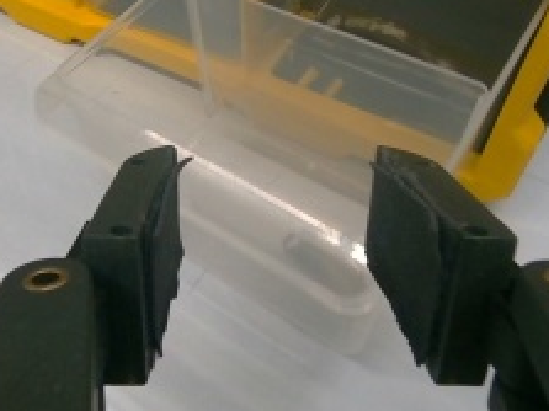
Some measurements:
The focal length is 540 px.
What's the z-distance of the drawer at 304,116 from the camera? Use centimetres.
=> Along the camera's viewing axis, the drawer at 304,116 is 21.7 centimetres out.
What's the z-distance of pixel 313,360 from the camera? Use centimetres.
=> Along the camera's viewing axis, pixel 313,360 is 21.1 centimetres out.
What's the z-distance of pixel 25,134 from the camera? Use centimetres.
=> Along the camera's viewing axis, pixel 25,134 is 27.8 centimetres out.
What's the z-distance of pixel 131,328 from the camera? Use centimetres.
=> Along the camera's viewing axis, pixel 131,328 is 7.9 centimetres out.
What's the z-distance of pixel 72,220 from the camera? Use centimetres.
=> Along the camera's viewing axis, pixel 72,220 is 24.6 centimetres out.
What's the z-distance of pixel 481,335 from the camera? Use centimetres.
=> Along the camera's viewing axis, pixel 481,335 is 8.2 centimetres out.
